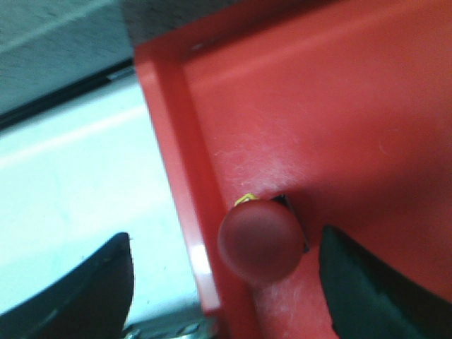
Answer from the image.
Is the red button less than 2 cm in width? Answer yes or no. no
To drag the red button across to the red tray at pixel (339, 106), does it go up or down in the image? up
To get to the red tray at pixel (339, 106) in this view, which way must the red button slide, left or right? right
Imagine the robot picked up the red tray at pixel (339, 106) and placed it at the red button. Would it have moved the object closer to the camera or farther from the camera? closer
